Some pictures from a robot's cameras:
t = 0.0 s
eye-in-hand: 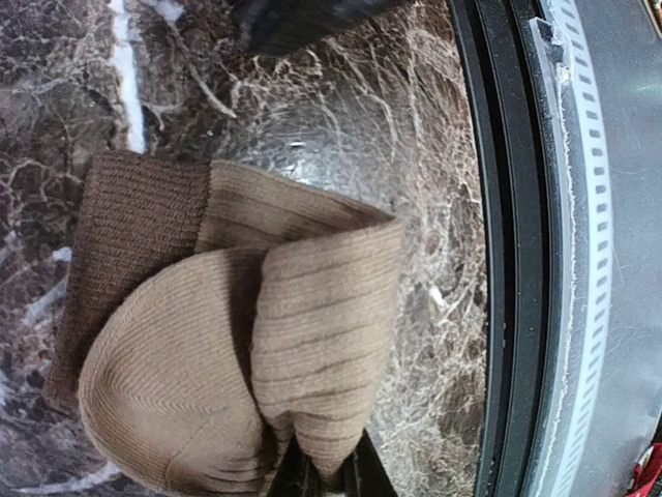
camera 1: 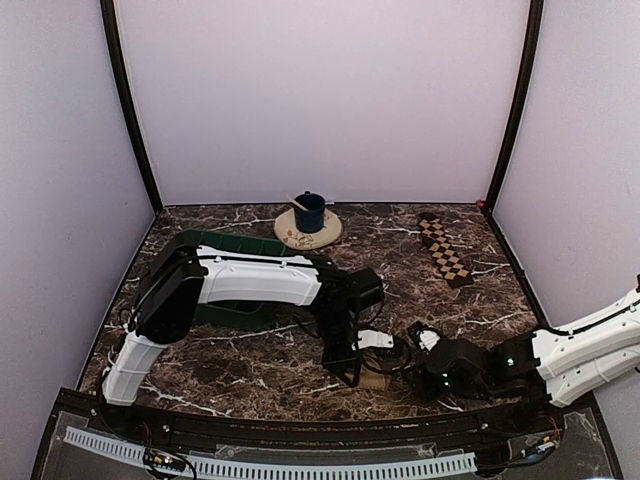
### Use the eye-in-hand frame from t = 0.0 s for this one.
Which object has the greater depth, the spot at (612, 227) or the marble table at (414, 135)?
The spot at (612, 227).

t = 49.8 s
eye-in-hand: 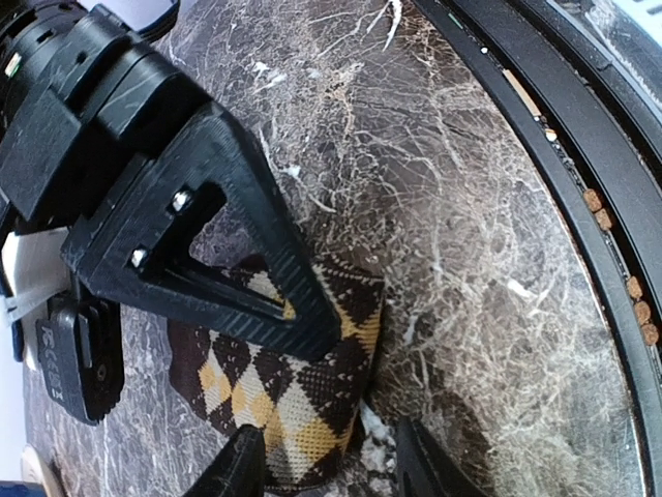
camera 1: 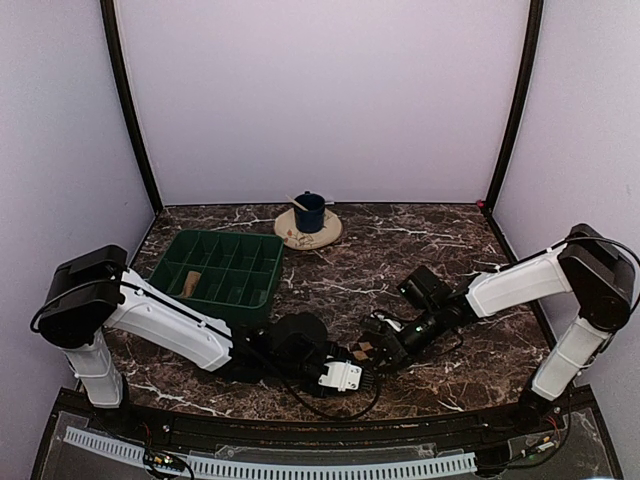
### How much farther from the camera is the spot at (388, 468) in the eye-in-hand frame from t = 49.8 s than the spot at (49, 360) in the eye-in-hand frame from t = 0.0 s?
4.7 cm.

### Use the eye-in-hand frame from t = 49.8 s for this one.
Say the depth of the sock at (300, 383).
Approx. 11.1 cm.

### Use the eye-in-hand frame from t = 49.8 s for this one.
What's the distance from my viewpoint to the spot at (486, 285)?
Approx. 11.8 cm.

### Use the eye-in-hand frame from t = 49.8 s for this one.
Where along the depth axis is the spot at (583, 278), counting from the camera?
Approx. 9.9 cm.

